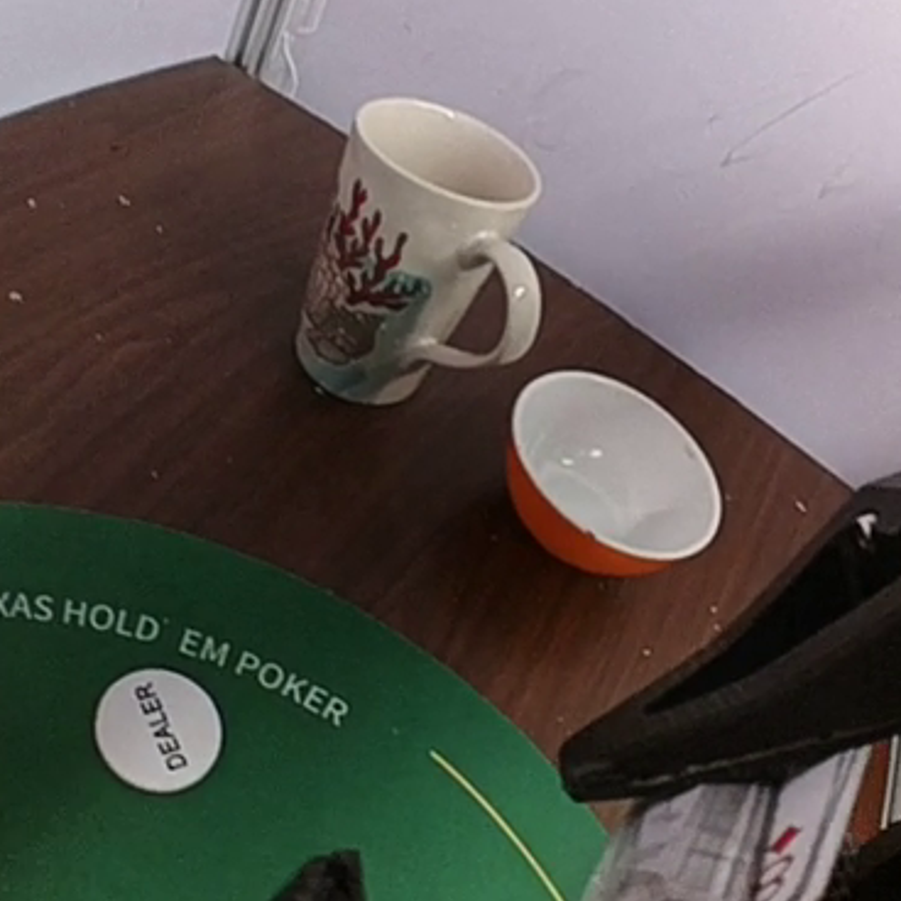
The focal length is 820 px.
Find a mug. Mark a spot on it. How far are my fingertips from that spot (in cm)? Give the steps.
Where the fingertips would meet: pixel (547, 896), depth: about 9.3 cm
Mug: pixel (410, 297), depth: about 37.0 cm
Ahead = object depth - fingertip depth = 37.0 - 9.3 = 27.7 cm
Right of the fingertips: about -6.1 cm
Down from the fingertips: about -13.4 cm
Distance = sqrt(ahead^2 + right^2 + down^2) = sqrt(27.7^2 + (-6.1)^2 + (-13.4)^2) = 31.4 cm
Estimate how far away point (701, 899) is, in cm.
7.5
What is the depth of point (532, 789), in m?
0.324
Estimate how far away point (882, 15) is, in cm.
46.6
